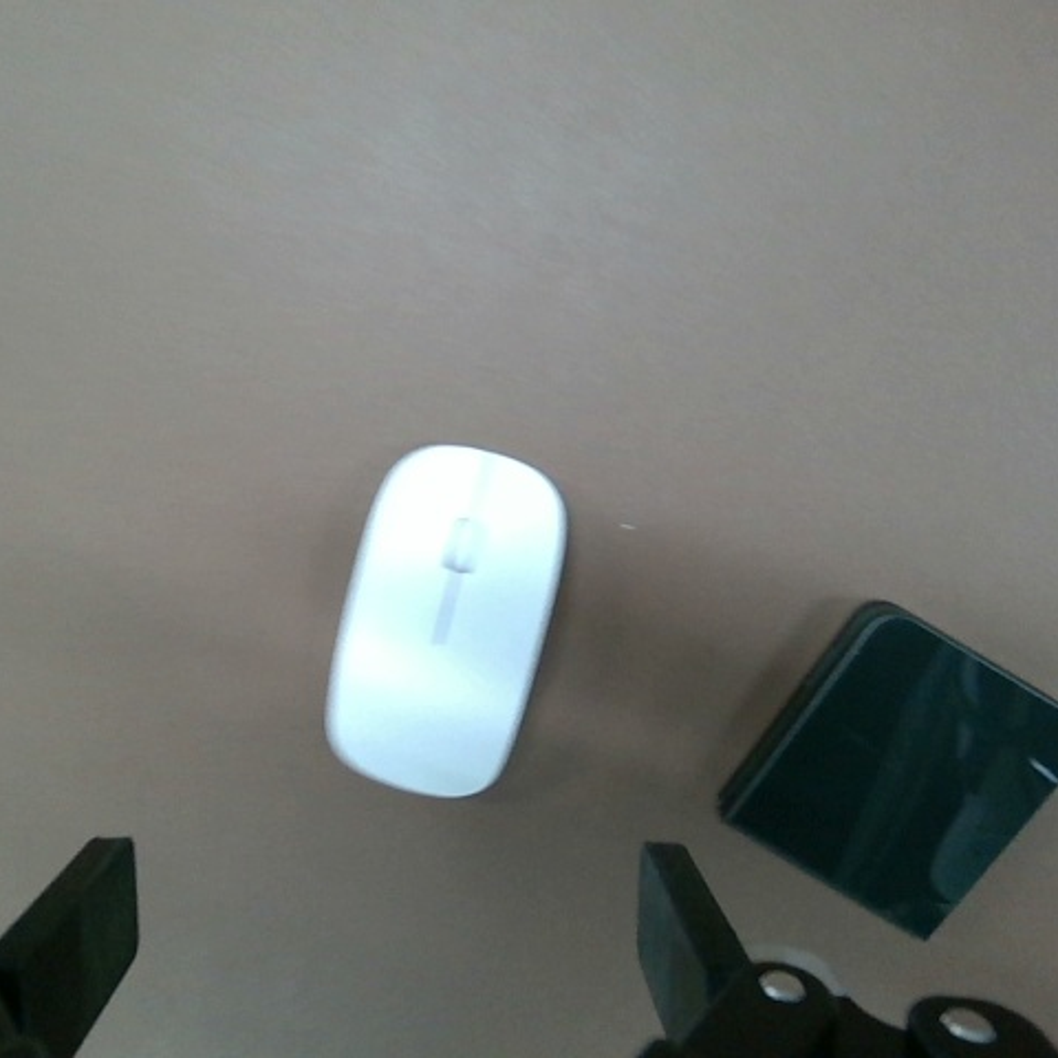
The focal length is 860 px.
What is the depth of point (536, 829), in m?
0.290
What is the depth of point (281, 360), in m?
0.269
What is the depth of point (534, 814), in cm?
28.9
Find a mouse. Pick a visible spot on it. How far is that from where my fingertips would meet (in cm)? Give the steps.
Where the fingertips would meet: at (389, 861), depth ~ 16.4 cm
Mouse: at (459, 567), depth ~ 25.4 cm
Ahead = object depth - fingertip depth = 25.4 - 16.4 = 9.0 cm
Right of the fingertips ~ 1.5 cm
Down from the fingertips ~ -5.4 cm
Straight-line distance = sqrt(ahead**2 + right**2 + down**2) = sqrt(9.0**2 + 1.5**2 + (-5.4)**2) = 10.6 cm
